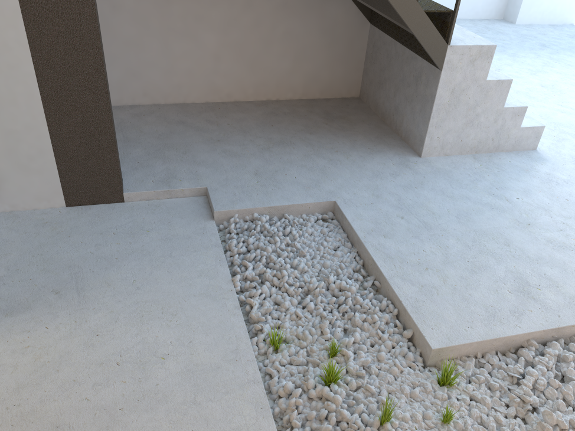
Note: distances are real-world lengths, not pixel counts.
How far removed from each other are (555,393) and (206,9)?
10.7ft

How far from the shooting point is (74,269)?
2.46 metres

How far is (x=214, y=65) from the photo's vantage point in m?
4.07

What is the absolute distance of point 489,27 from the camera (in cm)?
706

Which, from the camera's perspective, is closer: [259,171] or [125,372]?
[125,372]

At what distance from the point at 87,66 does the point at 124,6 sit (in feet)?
4.38

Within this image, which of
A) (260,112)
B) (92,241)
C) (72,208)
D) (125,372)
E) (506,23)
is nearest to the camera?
(125,372)

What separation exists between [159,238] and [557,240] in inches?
84.5

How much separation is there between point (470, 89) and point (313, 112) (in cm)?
122

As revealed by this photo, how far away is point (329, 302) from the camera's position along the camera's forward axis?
2.40 m

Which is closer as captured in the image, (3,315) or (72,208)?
(3,315)

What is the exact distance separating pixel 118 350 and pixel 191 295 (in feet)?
1.40

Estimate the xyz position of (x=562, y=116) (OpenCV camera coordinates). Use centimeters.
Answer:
(231, -83, 447)

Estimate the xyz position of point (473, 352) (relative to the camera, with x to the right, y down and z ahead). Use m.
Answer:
(0.79, 0.58, 2.17)

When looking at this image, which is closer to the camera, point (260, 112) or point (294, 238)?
point (294, 238)

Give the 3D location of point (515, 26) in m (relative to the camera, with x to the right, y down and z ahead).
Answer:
(3.02, -2.49, 7.19)

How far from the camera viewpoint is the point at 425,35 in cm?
315

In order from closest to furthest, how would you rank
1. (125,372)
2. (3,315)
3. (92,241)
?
(125,372) < (3,315) < (92,241)

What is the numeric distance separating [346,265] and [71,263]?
1354 mm

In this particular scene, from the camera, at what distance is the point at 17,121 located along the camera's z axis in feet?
8.59

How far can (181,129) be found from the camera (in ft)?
12.3

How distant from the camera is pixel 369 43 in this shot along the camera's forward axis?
426cm

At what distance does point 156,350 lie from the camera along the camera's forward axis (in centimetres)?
206
